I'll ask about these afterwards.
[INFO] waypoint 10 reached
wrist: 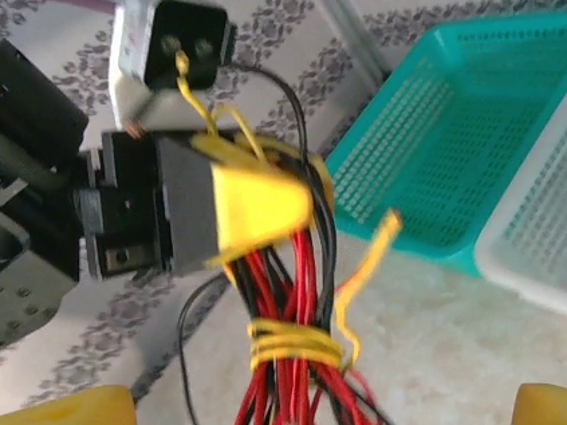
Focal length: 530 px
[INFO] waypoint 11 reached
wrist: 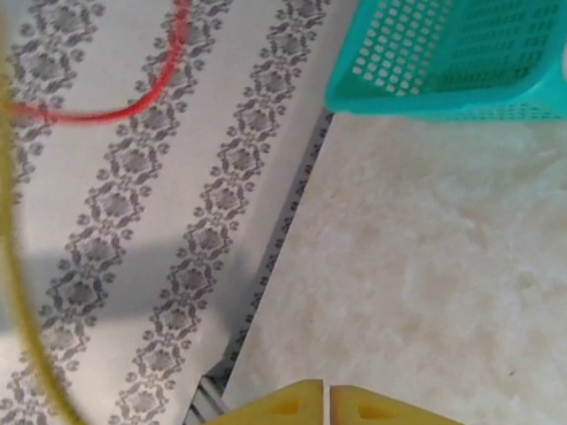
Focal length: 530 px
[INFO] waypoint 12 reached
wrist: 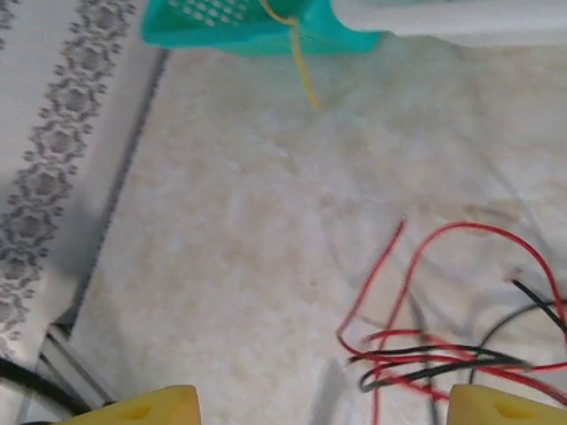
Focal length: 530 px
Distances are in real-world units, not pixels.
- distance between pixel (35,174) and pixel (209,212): 0.300 m
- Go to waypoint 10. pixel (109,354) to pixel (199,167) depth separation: 0.608 m
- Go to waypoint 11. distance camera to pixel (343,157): 0.661 m
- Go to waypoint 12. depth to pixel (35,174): 0.716 m
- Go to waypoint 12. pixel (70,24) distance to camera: 0.707 m
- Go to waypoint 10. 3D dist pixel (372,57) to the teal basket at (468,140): 0.328 m
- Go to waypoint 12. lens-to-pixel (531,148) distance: 0.324 m
